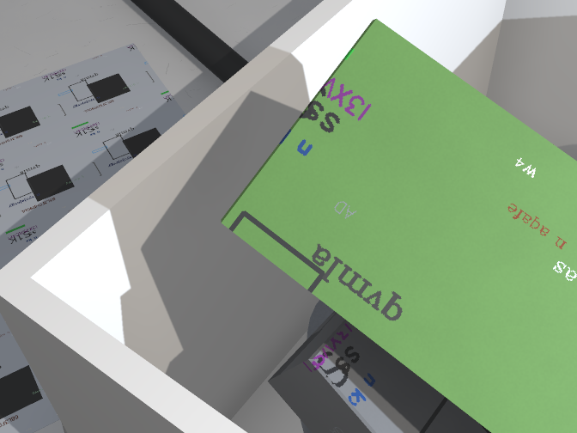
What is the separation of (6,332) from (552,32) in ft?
1.282

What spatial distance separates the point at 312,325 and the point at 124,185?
0.106 meters

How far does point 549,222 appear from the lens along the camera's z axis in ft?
0.723

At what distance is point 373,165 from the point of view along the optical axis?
8.97 inches

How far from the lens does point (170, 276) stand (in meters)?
0.325

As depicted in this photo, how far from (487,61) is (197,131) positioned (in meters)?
0.305

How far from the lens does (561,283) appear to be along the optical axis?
219 mm

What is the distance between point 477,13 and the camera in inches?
18.85

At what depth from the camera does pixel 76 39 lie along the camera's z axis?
0.686 m

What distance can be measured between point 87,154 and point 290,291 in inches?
9.27

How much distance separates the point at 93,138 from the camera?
0.608 meters

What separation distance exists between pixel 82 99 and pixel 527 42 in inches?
13.39

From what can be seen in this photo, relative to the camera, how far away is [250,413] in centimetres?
45.6

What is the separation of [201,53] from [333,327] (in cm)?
42.3

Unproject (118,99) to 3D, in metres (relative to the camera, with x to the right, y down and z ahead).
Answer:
(-0.135, -0.093, 0.636)

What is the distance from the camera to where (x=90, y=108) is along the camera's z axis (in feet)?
2.065

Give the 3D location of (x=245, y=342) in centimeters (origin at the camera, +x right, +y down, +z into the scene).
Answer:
(-2.3, 6.6, 41.9)

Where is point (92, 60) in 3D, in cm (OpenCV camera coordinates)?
(-16.3, -12.9, 66.7)
